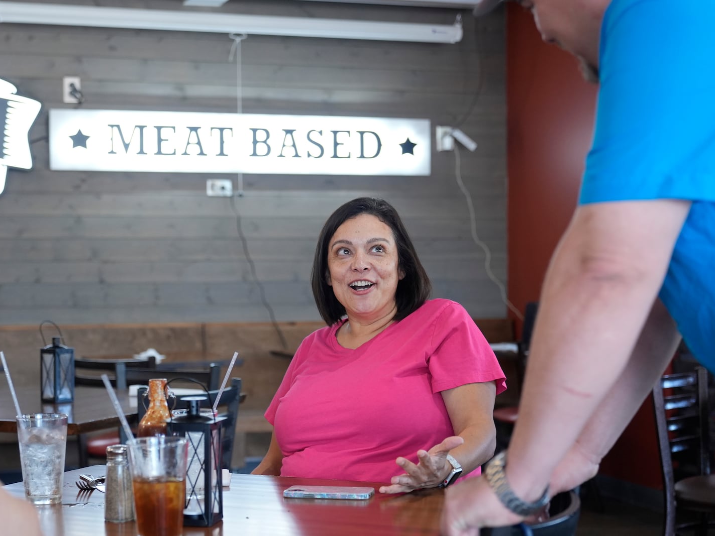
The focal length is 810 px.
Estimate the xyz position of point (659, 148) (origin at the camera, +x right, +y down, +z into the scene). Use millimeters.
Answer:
(293, -116, 790)

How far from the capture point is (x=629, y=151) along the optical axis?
0.80m

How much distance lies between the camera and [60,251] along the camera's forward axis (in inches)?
209

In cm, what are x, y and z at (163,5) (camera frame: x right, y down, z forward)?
(-129, -175, 542)

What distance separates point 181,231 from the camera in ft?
17.9

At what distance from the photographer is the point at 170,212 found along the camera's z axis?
17.8ft

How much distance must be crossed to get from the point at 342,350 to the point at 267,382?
11.1 ft

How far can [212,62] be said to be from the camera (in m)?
5.48

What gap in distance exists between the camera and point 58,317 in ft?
17.4

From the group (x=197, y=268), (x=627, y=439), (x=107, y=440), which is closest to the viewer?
(x=107, y=440)

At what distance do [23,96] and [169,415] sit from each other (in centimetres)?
442

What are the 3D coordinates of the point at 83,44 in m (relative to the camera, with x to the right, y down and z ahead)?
(-1.79, -1.46, 5.31)

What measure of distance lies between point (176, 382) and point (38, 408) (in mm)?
1222

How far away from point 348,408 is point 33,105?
414 centimetres

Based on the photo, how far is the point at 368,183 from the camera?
566 centimetres

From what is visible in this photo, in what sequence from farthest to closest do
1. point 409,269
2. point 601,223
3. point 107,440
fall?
point 107,440, point 409,269, point 601,223

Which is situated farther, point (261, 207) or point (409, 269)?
point (261, 207)

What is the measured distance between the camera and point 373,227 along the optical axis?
2.23 m

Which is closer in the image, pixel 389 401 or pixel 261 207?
pixel 389 401

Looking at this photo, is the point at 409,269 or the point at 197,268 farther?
the point at 197,268

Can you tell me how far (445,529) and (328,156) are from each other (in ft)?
15.8

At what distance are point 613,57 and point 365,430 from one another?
1.23 metres

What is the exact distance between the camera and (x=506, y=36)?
5.89 m
